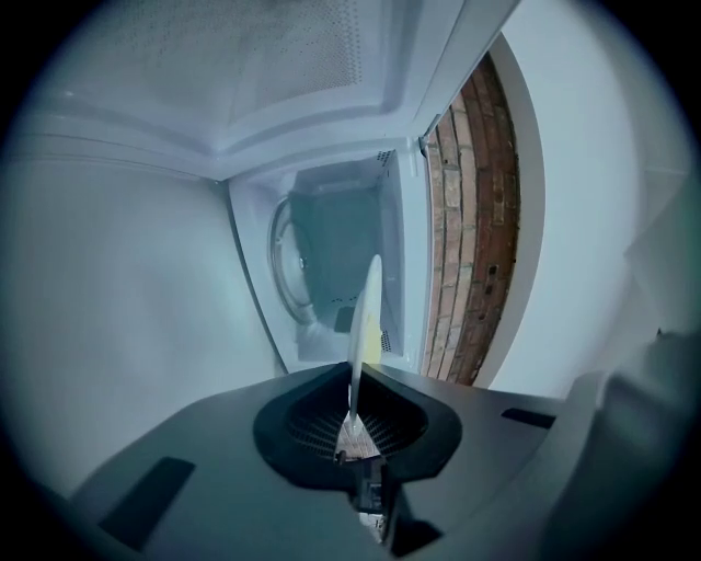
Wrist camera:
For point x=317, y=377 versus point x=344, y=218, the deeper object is point x=344, y=218.
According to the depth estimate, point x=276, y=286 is 230 mm from the camera.
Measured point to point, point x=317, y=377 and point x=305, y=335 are 229 mm apart.
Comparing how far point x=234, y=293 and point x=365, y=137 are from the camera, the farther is point x=234, y=293.
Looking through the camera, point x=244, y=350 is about 206 mm away.
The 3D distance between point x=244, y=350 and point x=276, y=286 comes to 104 mm.
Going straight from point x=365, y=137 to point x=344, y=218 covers 289 mm.
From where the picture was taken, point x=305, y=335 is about 295 mm away.
